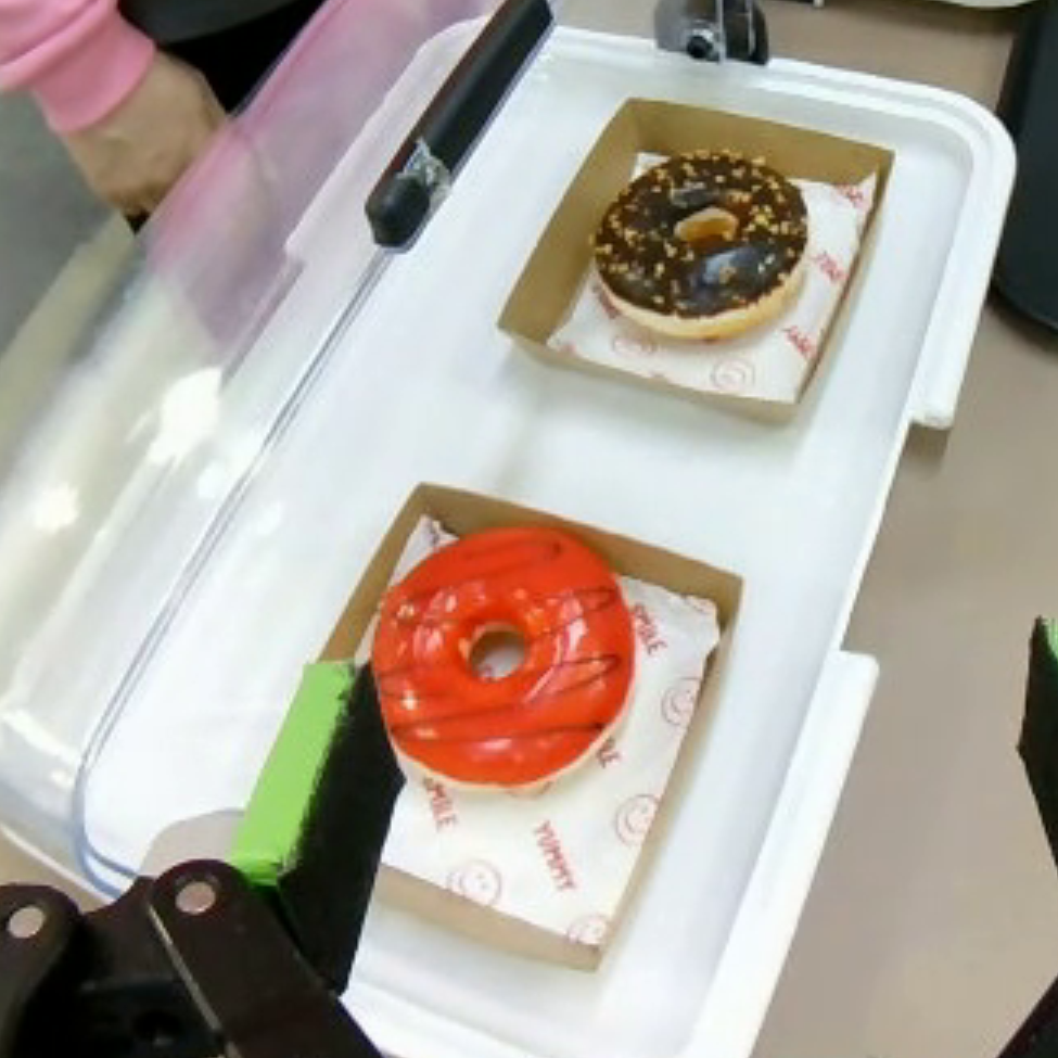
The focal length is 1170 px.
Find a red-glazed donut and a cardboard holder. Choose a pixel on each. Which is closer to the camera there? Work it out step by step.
Red-glazed donut: at (529, 584), depth ≈ 39.9 cm
Cardboard holder: at (646, 122), depth ≈ 54.2 cm
Compare the depths: 39.9 < 54.2
Closer: red-glazed donut
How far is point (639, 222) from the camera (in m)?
0.51
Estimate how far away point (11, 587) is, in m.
0.27
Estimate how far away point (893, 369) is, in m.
0.47
